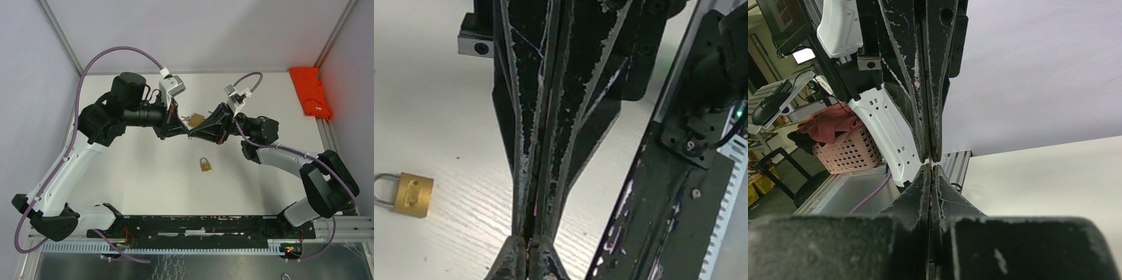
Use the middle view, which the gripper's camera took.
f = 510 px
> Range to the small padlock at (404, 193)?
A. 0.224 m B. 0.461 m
B
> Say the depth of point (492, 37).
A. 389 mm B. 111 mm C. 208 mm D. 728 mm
C
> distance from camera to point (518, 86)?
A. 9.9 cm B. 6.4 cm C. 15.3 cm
C
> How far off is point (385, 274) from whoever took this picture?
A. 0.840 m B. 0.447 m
B
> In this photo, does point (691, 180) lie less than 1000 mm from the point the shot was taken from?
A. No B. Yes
B
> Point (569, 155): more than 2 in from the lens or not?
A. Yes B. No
A
